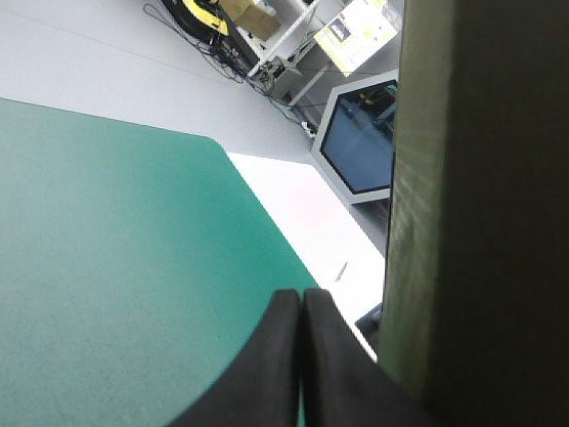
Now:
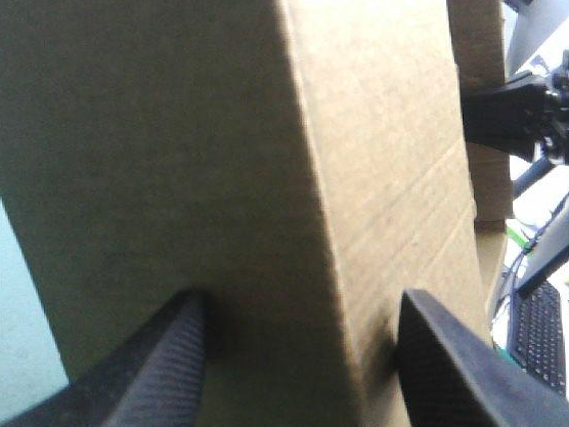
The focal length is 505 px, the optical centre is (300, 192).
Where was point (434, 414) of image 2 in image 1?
on the gripper
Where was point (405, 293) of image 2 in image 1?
moved
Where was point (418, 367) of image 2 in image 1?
on the gripper
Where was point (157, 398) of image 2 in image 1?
on the gripper
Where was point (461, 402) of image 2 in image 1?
on the gripper
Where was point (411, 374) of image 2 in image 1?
on the gripper
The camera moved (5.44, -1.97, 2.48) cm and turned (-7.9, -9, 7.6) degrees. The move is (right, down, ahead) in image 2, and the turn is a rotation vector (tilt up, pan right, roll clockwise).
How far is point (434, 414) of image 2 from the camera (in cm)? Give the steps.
In image 1: it moves with the camera, so can't triangulate
Estimated depth ≈ 9.3 cm
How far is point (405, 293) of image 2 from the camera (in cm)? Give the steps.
In image 1: it moved, so can't triangulate
Estimated depth ≈ 11.4 cm
